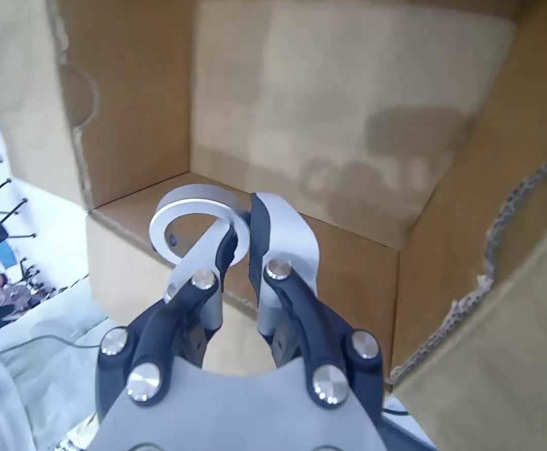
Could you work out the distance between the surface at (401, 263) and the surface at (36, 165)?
38.7 centimeters
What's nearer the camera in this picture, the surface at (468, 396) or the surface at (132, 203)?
the surface at (468, 396)
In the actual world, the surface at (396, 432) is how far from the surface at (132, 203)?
154.1 centimeters
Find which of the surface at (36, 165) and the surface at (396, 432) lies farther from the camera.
the surface at (396, 432)
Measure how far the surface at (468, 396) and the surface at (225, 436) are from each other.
11.9 centimeters
